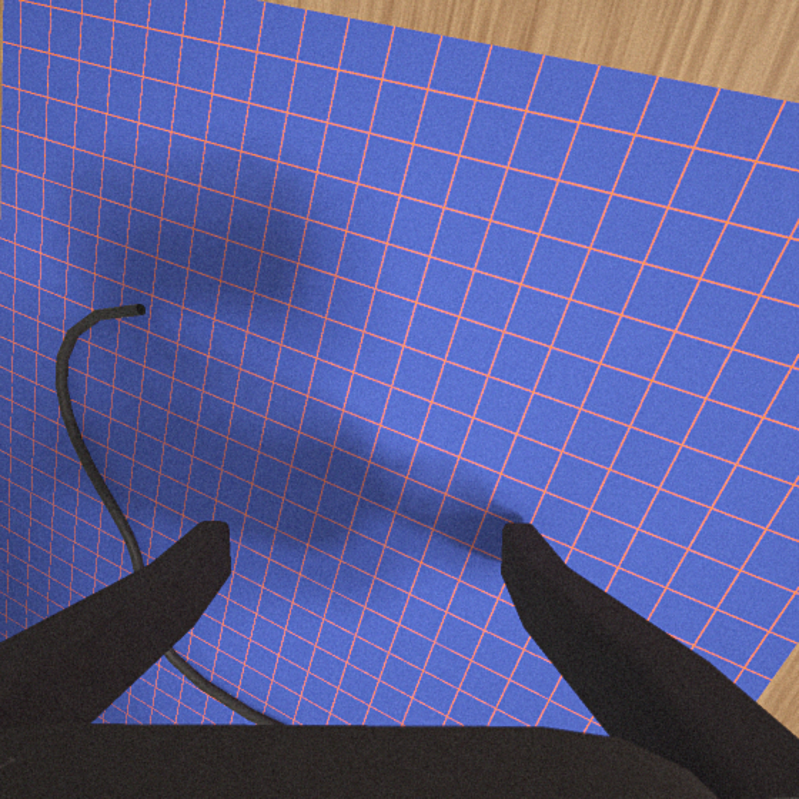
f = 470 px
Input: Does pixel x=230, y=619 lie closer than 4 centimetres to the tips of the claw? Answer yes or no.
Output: No
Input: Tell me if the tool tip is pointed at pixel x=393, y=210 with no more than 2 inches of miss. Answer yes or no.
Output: No
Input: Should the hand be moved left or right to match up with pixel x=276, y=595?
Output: Left
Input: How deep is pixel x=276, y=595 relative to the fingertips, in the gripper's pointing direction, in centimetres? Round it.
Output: Roughly 4 centimetres
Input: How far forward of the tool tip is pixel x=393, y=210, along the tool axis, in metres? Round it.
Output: Roughly 0.01 metres
